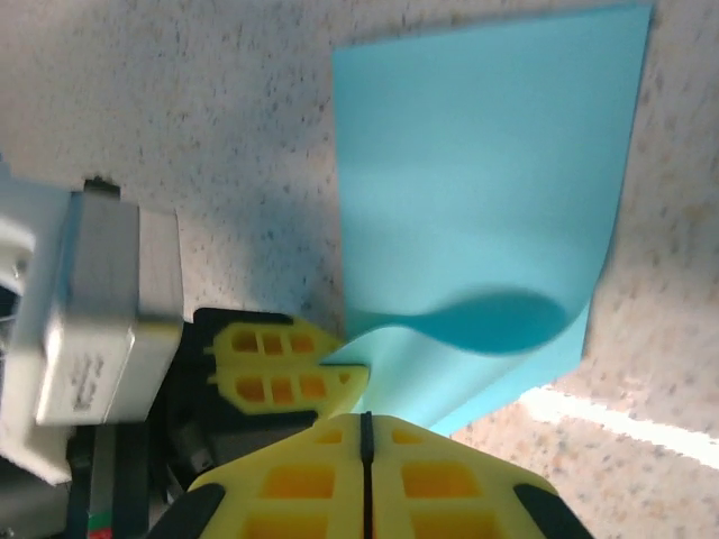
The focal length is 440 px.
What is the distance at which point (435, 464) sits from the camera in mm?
68

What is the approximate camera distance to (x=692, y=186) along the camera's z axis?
0.102 metres

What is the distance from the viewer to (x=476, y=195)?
138 mm

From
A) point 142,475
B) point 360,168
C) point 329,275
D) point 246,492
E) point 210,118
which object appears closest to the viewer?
point 246,492

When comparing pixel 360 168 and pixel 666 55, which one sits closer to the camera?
pixel 666 55

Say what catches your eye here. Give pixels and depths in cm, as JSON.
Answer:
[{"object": "paper", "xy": [483, 191], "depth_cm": 13.6}]

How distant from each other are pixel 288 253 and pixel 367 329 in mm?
55

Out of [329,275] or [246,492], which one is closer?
[246,492]

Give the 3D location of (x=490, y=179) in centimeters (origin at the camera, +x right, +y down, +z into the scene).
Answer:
(3.9, -2.9, 13.4)

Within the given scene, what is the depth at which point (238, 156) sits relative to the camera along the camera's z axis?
0.216 metres

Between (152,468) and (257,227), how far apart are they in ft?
0.392

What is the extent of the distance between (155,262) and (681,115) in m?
0.126

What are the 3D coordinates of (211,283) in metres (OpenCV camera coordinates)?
(-0.089, 0.006, 0.260)

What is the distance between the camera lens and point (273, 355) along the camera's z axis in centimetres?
16.4

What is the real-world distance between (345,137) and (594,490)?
0.480 feet

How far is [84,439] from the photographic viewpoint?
0.418ft

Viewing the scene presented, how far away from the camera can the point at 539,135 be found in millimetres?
122

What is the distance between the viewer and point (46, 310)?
0.086 metres
